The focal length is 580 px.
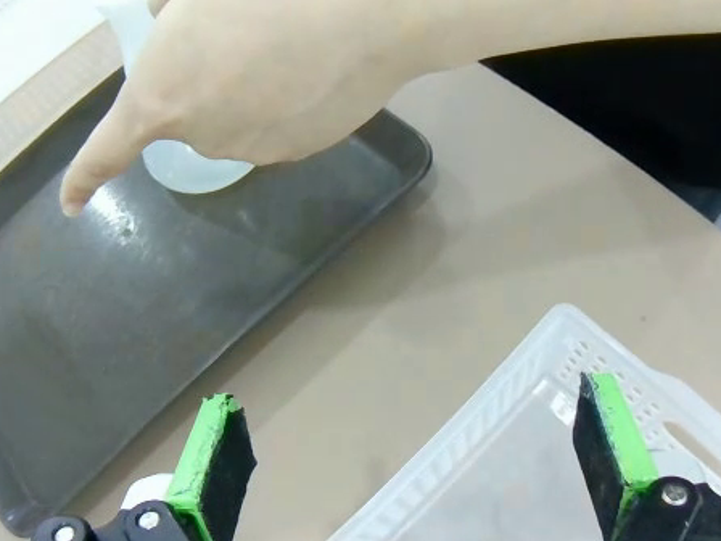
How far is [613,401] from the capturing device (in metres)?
0.121

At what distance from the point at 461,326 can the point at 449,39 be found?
0.207m

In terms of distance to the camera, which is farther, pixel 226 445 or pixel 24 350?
pixel 24 350

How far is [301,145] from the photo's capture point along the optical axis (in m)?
0.206

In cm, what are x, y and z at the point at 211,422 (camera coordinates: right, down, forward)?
(-3.5, 3.5, 12.9)

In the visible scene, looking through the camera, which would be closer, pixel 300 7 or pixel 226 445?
pixel 226 445

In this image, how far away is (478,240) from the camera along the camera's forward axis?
1.244 feet

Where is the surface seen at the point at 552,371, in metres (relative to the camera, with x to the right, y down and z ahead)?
(0.114, 0.060, 0.331)

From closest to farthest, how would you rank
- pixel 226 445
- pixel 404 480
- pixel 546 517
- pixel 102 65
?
pixel 226 445 → pixel 404 480 → pixel 546 517 → pixel 102 65

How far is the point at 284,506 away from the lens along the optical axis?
0.323 meters

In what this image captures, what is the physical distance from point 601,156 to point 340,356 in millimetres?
234

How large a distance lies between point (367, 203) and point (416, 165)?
42mm

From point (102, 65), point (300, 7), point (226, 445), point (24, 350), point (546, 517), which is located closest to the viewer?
point (226, 445)

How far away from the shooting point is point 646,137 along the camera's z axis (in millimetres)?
444

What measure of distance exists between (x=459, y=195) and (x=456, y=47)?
212mm

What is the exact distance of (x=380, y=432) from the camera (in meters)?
0.335

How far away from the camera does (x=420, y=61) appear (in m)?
0.192

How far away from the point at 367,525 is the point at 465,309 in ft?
0.519

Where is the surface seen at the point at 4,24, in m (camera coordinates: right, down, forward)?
(-0.351, -0.235, 0.458)

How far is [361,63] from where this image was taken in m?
0.184

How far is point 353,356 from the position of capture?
0.358 metres

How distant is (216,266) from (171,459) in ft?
0.437

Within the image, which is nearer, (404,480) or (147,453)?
(404,480)
